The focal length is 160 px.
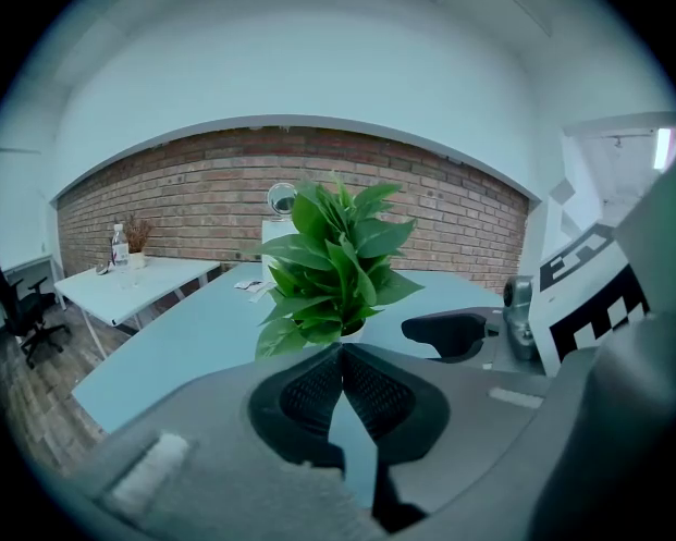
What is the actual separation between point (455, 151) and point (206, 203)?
49.64 inches

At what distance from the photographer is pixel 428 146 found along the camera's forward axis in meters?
0.62

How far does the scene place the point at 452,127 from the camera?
0.54m

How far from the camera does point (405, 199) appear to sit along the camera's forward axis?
752 mm

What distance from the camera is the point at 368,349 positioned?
0.310 ft

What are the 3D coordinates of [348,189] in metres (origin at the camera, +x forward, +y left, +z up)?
(0.713, -0.050, 0.375)

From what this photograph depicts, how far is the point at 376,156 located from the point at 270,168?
50.0 centimetres

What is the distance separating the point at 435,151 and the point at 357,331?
954 mm

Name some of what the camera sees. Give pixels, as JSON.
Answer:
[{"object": "plant", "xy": [332, 267]}]

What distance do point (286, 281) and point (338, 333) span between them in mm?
74

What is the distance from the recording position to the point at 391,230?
15.4cm

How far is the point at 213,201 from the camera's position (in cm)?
65.4

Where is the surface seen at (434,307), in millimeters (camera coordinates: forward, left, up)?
(448, -291, -114)

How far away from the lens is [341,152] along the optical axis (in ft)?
2.16

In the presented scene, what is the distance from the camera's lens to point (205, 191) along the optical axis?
63.1 centimetres

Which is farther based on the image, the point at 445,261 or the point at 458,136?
the point at 445,261

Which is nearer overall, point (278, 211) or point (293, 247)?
point (293, 247)

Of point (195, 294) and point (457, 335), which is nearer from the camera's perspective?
point (457, 335)
